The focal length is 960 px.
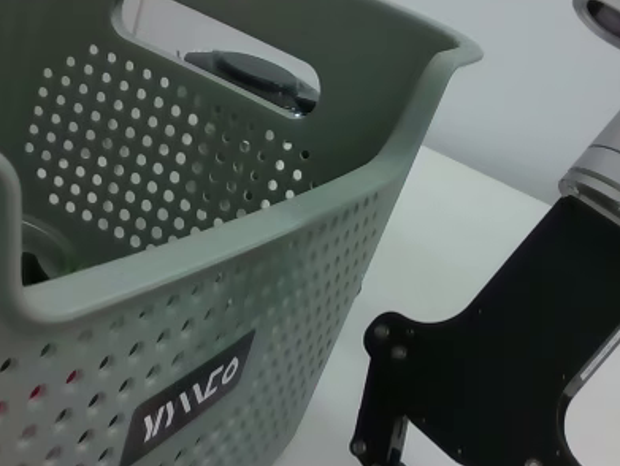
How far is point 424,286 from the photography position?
0.63 meters

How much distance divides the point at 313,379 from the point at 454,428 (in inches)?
3.86

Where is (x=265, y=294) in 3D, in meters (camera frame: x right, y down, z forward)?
(-0.012, 0.017, 0.271)

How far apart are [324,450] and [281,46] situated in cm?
18.0

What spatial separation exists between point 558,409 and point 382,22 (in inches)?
7.15

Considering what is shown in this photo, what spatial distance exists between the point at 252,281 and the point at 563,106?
726 millimetres

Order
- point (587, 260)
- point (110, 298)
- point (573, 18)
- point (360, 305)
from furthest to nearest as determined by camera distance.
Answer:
point (573, 18) → point (360, 305) → point (587, 260) → point (110, 298)

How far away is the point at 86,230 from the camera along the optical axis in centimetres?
47.9

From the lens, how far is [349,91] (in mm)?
410

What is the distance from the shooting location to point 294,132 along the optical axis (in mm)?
427

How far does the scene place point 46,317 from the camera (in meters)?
0.17

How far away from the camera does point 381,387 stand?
0.32 metres

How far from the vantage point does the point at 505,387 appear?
0.975 ft

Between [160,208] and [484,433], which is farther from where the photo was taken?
[160,208]

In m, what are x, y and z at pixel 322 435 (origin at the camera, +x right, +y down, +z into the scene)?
(0.006, 0.092, 0.439)

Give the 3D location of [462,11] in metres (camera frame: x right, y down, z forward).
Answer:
(0.146, -0.214, 0.939)

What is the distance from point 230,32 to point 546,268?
50.6 centimetres

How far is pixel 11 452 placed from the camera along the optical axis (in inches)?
7.60

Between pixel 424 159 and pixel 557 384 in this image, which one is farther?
pixel 424 159

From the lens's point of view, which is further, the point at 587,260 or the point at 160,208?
the point at 160,208

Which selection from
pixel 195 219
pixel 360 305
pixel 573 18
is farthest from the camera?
pixel 573 18

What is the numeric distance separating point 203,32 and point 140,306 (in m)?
0.54

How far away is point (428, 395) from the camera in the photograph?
30.9 centimetres
